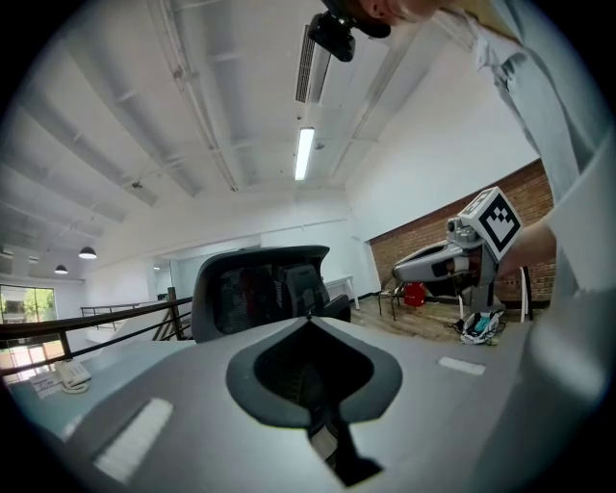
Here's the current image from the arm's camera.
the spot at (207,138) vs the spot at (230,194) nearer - the spot at (207,138)
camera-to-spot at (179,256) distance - 3.1 m
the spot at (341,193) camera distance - 4.0 m
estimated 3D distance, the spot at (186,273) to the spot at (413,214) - 5.2 m
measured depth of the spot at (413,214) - 2.2 m
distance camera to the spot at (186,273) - 3.1 m
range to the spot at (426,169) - 1.7 m
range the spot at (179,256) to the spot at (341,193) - 4.8 m
